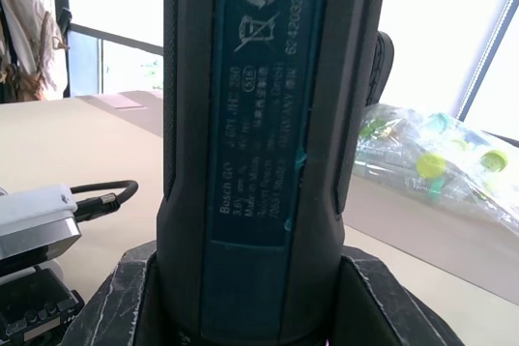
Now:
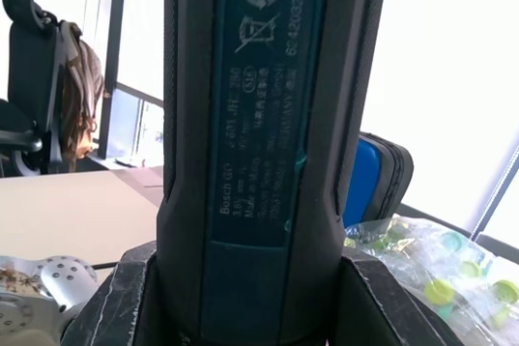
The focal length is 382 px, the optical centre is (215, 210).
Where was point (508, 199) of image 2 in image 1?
[488, 84]
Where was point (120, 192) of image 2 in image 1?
[90, 114]
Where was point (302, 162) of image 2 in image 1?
on the gripper
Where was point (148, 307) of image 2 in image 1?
on the gripper
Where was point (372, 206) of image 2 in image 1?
hidden
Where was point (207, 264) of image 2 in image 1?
on the gripper
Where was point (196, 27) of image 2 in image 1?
on the gripper
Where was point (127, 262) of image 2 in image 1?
on the gripper
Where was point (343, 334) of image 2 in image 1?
on the gripper
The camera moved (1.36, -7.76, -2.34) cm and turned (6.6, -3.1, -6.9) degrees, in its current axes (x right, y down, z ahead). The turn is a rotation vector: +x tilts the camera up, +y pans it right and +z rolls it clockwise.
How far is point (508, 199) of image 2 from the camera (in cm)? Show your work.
Match in image 1: (488, 84)
Lens distortion: too large to triangulate
Depth ≈ 80.2 cm
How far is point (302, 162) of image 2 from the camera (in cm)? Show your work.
Match in image 1: it moves with the camera, so can't triangulate
Depth ≈ 6.0 cm
